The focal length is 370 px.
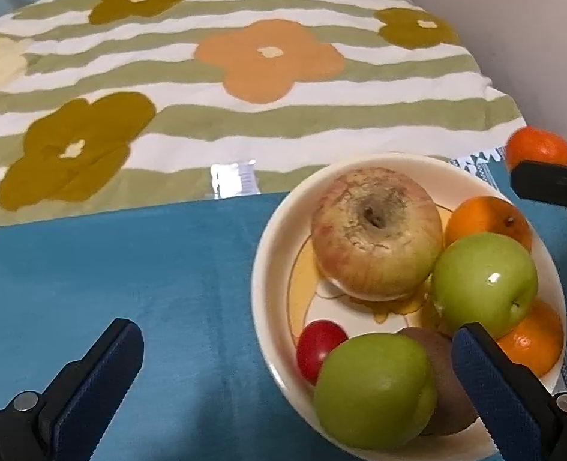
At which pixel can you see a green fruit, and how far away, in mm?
(376, 391), 126 mm

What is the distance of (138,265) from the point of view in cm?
22.7

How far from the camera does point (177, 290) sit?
219mm

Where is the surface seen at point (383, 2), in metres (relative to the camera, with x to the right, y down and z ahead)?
(0.270, -0.625, 0.846)

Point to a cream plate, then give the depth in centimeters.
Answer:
(277, 235), 20.4 centimeters

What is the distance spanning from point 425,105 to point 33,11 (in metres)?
1.073

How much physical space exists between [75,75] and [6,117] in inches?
6.61

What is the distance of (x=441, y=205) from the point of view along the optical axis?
0.821ft

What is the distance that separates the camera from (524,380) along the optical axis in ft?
0.230

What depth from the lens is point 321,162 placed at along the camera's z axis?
20.98 inches

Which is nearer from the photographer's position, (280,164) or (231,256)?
(231,256)

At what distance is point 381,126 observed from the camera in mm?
570

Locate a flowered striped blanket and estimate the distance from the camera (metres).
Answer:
[181,48], 0.654 metres

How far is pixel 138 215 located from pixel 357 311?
0.161 m

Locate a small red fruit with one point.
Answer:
(319, 358)

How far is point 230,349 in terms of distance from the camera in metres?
0.201

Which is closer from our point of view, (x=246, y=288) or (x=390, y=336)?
(x=390, y=336)

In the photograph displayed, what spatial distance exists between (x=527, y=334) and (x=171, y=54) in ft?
2.352

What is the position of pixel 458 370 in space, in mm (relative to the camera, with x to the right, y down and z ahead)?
(54, 45, 101)

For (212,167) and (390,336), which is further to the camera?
(212,167)

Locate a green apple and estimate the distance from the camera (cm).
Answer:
(484, 286), 14.4 cm

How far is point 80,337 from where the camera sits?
0.197m

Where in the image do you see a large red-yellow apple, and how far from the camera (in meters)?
[376, 232], 0.173 meters
